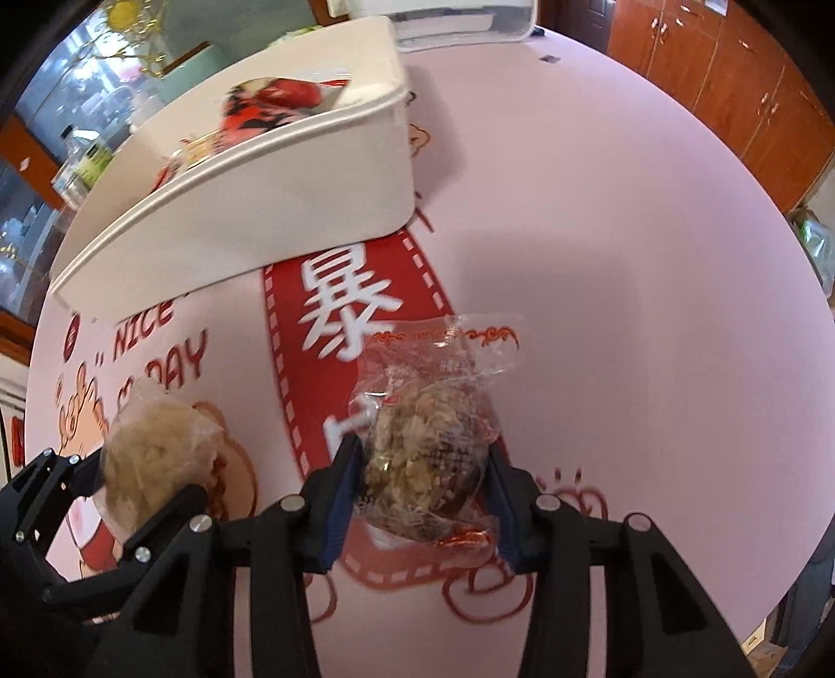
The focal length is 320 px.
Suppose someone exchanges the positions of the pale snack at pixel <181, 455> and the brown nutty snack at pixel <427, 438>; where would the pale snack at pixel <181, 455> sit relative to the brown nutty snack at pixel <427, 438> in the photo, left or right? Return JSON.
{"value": "right"}
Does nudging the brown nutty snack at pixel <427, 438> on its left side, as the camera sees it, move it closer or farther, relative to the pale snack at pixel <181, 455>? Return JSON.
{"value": "farther"}
